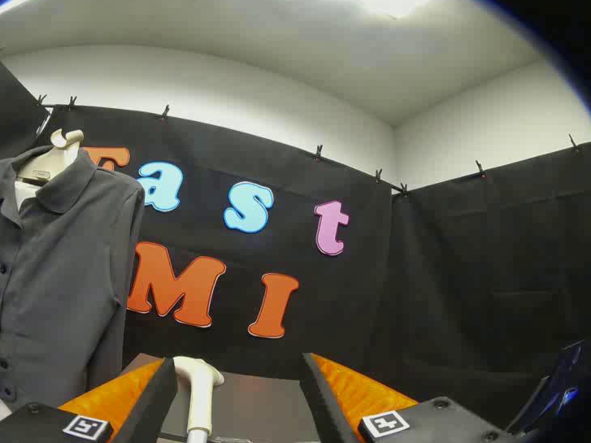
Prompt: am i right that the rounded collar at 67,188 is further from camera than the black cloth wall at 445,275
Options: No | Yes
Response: No

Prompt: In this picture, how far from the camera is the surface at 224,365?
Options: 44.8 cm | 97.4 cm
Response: 97.4 cm

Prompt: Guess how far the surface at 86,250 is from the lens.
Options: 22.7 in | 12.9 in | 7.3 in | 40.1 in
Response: 12.9 in

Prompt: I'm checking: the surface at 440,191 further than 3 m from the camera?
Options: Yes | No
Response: No

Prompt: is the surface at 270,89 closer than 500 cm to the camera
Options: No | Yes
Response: Yes

